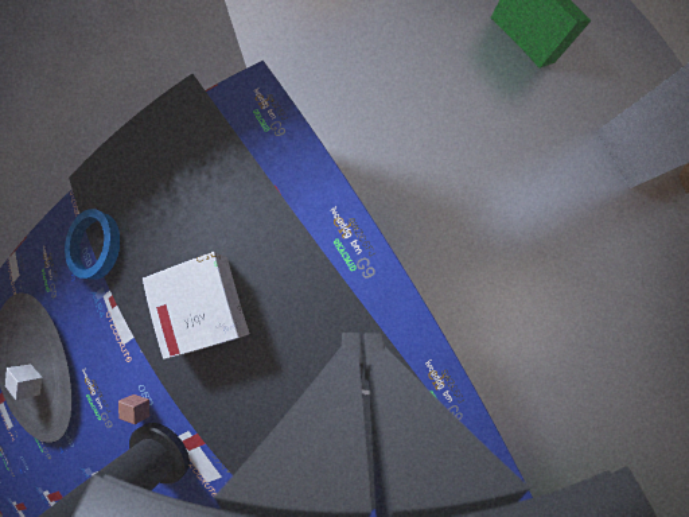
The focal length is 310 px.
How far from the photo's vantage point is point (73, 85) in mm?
374

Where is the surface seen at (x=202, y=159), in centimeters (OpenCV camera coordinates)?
(-19.3, -13.5, 38.4)

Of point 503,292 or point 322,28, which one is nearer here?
point 503,292

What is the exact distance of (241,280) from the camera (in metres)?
0.364

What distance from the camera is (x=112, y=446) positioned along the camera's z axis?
320 mm

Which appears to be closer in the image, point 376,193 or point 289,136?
point 289,136

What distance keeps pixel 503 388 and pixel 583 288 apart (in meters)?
0.542

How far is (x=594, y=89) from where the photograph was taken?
3.972ft

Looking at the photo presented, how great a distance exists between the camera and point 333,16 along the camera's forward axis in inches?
46.34

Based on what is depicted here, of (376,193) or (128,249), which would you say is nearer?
(128,249)

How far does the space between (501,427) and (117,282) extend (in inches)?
48.49

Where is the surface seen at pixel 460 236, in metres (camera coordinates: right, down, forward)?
(0.407, -0.078, 1.046)

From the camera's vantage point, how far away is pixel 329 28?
1.163 metres

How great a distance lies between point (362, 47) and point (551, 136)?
3.043 ft

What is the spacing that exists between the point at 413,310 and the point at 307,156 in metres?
0.234

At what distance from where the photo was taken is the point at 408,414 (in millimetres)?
77

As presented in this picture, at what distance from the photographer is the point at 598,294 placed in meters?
1.040
